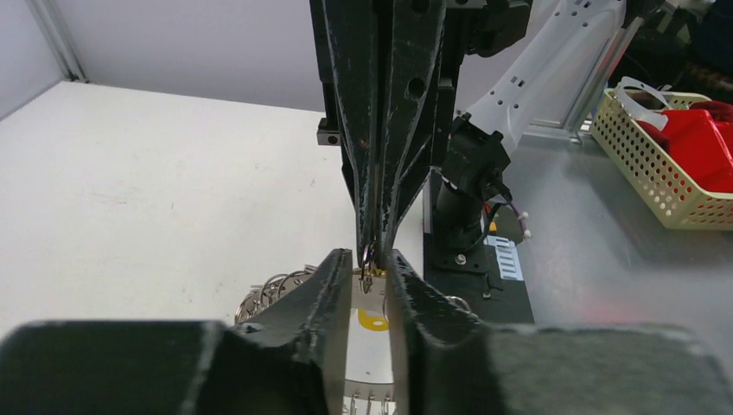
(1) Which would the camera see as farther away: the spot at (693,190) or the spot at (385,222)?
Solution: The spot at (693,190).
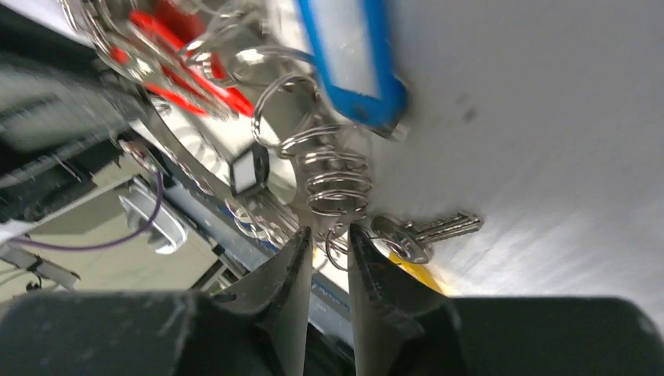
(2) Which would the camera see as farther away: the spot at (596,309) or the spot at (53,90)?
Solution: The spot at (53,90).
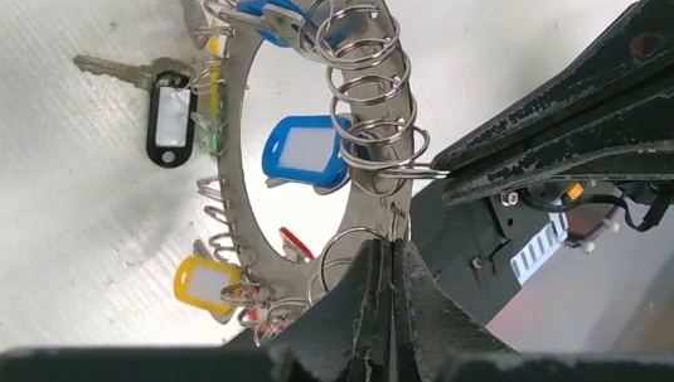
(3) Which would the camera see as farther away: the spot at (491,110) or the spot at (34,217)?
Solution: The spot at (491,110).
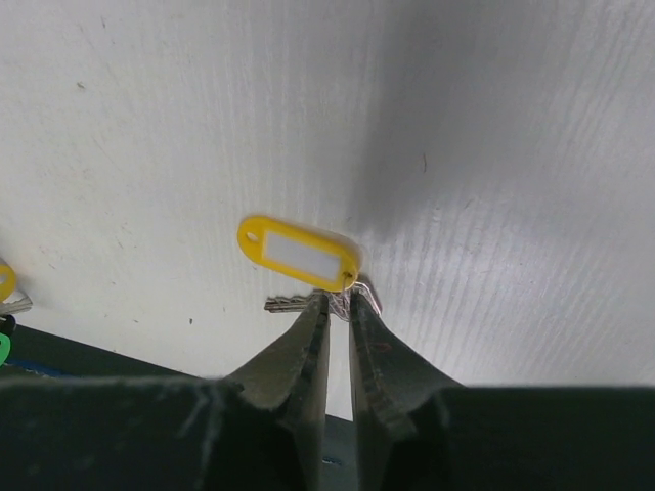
(4) Which would the camera see as farther away: the spot at (362,358) or the spot at (533,142)?
Solution: The spot at (533,142).
